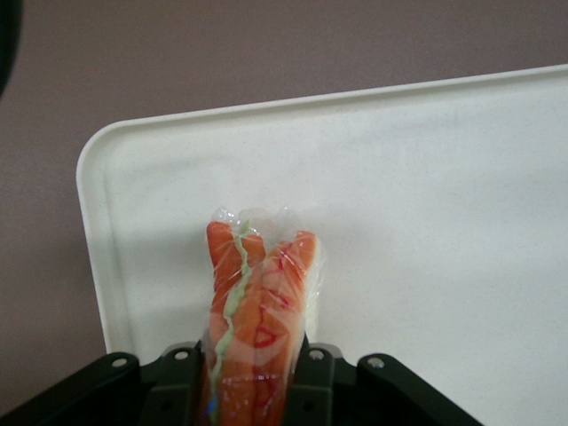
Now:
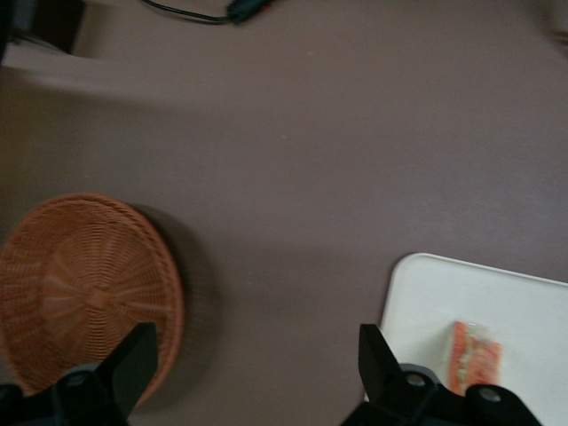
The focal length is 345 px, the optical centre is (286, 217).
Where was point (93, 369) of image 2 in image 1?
on the gripper
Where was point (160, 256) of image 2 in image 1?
out of view
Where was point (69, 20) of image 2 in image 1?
out of view
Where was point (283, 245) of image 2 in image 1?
out of view
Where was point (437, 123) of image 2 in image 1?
out of view
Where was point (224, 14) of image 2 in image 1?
out of view
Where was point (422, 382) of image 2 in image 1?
on the gripper
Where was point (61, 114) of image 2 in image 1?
out of view
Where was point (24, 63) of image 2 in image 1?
out of view
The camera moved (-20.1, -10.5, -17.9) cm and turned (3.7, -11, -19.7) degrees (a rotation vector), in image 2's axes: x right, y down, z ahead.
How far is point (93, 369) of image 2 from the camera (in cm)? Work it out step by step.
In image 1: it moves with the camera, so can't triangulate
Depth ≈ 11.1 cm
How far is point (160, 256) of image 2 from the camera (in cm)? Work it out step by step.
In image 1: out of view, so can't triangulate
Depth ≈ 42.0 cm
